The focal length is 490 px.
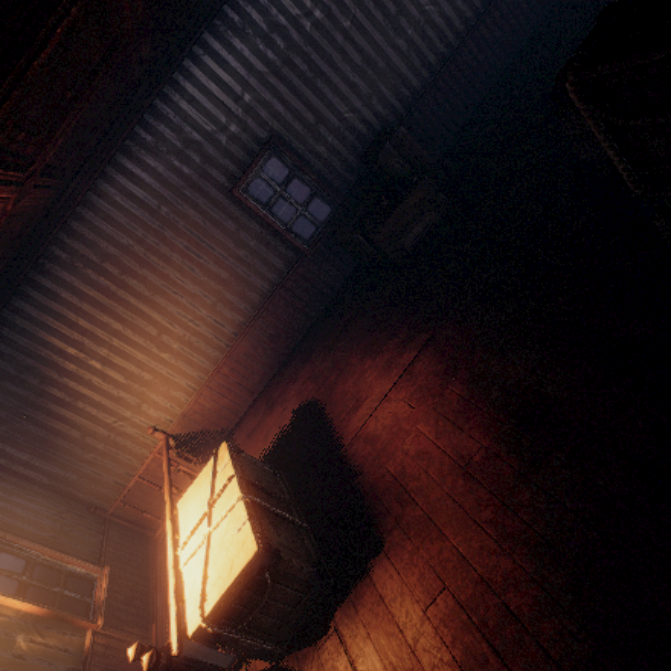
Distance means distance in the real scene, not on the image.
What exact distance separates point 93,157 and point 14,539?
507 cm

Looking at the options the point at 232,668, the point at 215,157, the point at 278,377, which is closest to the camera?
the point at 232,668

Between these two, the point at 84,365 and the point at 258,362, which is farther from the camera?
the point at 258,362

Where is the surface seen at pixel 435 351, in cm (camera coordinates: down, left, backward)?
(19, -108, -526)

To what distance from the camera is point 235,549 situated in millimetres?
4206

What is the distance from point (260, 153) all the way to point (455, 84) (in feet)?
11.2

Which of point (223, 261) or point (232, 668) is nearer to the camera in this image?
point (232, 668)

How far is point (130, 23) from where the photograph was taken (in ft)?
13.5

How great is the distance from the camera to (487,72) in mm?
8235

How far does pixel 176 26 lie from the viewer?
6026mm

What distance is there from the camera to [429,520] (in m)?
3.97

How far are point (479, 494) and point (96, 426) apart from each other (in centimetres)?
616

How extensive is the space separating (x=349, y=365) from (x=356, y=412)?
0.92 m

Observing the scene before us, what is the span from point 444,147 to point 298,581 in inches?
277

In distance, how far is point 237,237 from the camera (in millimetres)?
7571

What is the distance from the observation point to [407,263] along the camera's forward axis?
6929 mm

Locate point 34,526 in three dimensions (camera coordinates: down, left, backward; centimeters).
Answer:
(268, 419, -666)

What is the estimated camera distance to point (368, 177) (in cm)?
800

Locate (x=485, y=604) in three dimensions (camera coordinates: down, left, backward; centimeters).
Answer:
(182, -101, -319)

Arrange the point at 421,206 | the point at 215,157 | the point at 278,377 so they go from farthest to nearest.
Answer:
the point at 278,377 > the point at 215,157 > the point at 421,206

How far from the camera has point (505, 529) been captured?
3412mm

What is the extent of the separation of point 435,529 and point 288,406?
3634mm

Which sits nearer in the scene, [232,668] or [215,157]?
[232,668]
